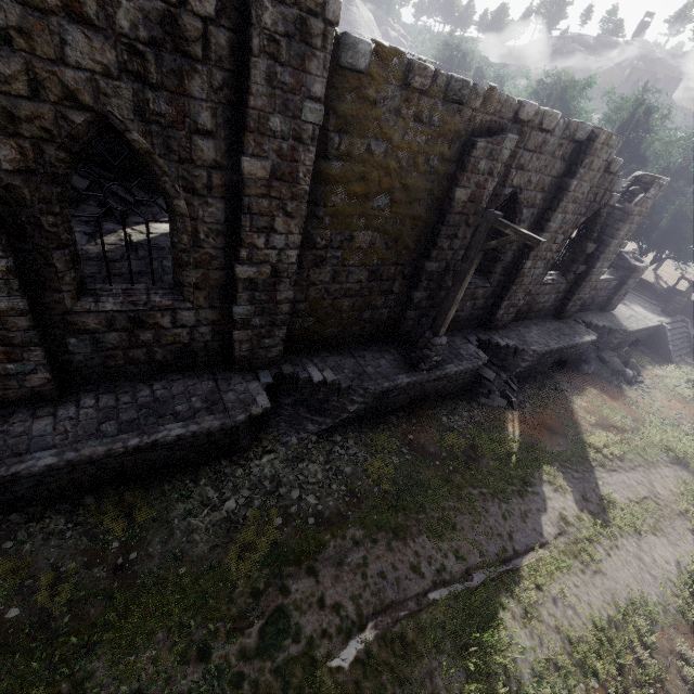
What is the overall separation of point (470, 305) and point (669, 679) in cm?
1010

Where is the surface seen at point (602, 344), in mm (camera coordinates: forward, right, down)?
(17812, 13109, -139)

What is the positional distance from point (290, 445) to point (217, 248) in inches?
194

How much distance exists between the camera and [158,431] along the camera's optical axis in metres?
6.82

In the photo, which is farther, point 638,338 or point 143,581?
point 638,338

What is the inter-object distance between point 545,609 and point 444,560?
222 cm

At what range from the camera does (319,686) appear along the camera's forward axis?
17.5 feet

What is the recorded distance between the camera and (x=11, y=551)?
565cm

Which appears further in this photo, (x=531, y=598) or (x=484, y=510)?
(x=484, y=510)

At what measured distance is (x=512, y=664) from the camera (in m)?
6.24

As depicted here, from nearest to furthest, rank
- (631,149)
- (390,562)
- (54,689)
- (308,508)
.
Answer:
(54,689), (390,562), (308,508), (631,149)

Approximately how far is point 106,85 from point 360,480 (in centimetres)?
861

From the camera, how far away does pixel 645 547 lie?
912 centimetres

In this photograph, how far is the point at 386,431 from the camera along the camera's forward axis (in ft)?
33.0

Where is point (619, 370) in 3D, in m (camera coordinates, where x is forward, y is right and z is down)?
(16.69, 13.12, 1.12)

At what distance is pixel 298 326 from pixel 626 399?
49.8 feet

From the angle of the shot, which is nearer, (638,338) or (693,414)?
(693,414)

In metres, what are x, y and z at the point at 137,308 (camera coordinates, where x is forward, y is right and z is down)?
(6.83, -4.13, -0.76)

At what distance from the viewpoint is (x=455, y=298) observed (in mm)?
9305

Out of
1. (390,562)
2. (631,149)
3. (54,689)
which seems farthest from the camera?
(631,149)

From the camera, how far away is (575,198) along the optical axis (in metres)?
11.2

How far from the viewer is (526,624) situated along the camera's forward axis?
6855 mm

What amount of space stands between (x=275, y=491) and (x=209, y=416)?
2188mm
